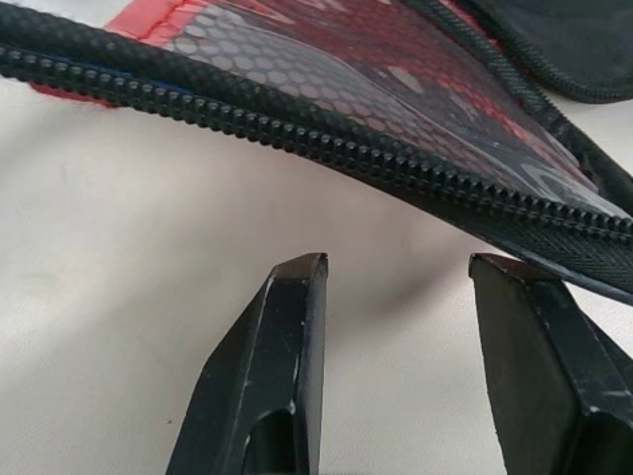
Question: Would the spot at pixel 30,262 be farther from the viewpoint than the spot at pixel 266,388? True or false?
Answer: True.

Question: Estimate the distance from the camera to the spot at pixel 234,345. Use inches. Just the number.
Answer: 2.8

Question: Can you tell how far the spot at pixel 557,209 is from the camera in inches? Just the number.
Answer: 3.0

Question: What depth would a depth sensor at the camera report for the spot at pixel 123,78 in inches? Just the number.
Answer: 2.6

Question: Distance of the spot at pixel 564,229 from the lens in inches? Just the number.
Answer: 3.1

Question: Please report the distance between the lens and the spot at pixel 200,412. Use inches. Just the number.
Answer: 2.6

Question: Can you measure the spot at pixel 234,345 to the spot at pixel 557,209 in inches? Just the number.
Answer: 2.0

